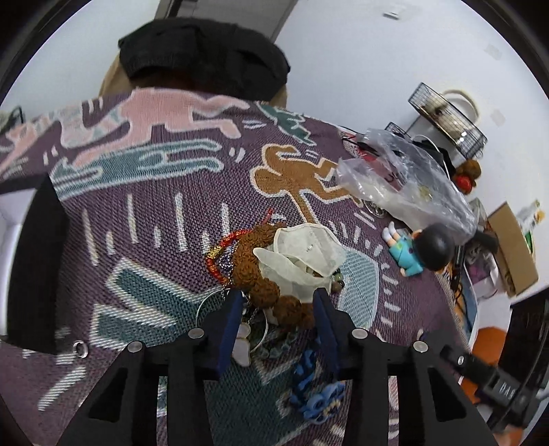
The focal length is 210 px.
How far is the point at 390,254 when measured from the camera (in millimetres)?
268

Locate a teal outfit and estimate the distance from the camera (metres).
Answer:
[404,250], 0.250 metres

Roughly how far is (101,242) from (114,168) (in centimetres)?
9.1

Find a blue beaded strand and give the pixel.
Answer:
(316, 388)

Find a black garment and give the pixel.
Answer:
(202,51)

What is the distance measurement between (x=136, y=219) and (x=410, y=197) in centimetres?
32.7

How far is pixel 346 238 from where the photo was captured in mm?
242

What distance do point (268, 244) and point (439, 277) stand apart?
0.329 m

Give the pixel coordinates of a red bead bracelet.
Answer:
(220, 248)

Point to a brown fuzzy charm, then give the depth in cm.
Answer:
(257, 271), 13.9 cm

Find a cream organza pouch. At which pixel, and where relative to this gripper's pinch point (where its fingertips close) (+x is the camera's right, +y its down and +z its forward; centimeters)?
[302, 254], offset (2.0, -2.3, 2.7)

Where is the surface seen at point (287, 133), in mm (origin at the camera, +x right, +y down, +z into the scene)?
(19, -181, 334)

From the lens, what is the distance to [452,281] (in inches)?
11.58

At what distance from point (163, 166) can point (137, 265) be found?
4.50 inches

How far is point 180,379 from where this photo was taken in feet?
0.169

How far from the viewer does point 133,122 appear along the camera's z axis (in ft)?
0.688

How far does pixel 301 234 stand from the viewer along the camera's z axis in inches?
6.69

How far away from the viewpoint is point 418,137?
0.585m

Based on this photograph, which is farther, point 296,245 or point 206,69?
point 206,69

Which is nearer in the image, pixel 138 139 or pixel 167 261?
pixel 167 261

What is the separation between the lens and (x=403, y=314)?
0.695ft

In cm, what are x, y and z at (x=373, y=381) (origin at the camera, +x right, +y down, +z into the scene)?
(3.1, 4.5, 5.1)

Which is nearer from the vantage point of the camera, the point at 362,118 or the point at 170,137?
the point at 170,137
